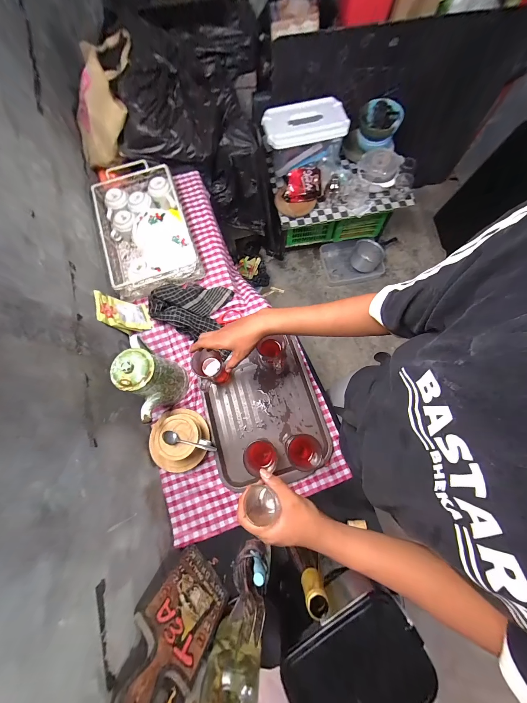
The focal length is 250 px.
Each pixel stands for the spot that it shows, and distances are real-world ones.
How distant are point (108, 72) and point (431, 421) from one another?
1.250 metres

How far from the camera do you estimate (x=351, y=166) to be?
1.417 meters

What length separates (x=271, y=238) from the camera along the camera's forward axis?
1523mm

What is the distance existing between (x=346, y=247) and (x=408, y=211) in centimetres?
58.6

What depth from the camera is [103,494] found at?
451 millimetres

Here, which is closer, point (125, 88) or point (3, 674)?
point (3, 674)

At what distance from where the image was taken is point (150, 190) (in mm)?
806

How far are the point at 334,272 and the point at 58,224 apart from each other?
145.8cm

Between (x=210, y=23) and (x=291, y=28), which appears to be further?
(x=291, y=28)

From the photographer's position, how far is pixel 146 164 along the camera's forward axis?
0.809 metres

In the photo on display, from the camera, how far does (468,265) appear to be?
9.74 inches

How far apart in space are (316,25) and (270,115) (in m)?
0.350

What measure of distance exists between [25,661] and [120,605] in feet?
0.527

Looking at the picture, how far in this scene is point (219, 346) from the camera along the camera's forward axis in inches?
18.69

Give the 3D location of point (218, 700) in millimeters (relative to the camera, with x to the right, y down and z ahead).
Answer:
(-72, 550, 390)

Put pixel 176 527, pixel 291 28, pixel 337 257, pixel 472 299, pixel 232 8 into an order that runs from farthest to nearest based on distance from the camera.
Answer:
pixel 337 257 > pixel 291 28 > pixel 232 8 > pixel 176 527 > pixel 472 299

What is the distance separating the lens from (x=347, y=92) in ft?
4.020

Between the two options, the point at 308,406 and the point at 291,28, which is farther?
the point at 291,28

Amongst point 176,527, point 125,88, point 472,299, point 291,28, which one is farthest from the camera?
point 291,28

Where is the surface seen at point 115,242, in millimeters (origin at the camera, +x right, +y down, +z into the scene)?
(-486, -357, 812)

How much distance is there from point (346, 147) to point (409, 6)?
0.569 m

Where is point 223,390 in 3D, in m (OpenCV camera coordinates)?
(-0.116, 0.113, 0.724)

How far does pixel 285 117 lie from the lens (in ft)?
4.022
